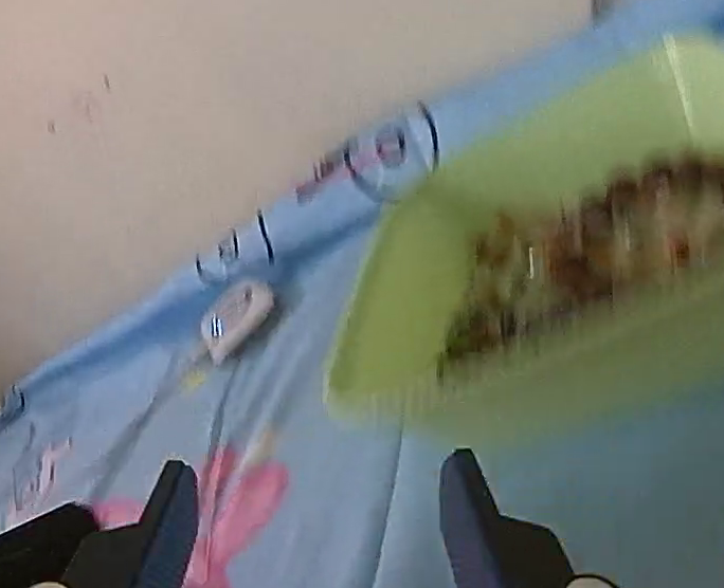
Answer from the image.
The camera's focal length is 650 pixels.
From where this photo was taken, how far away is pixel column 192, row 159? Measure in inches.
20.1 in

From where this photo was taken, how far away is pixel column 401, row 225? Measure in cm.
30.2 cm

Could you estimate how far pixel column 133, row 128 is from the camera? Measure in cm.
50.3 cm

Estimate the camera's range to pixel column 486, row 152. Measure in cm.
30.4 cm

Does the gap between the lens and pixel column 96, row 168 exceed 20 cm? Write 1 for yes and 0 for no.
1

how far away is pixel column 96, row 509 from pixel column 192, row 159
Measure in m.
0.283 m

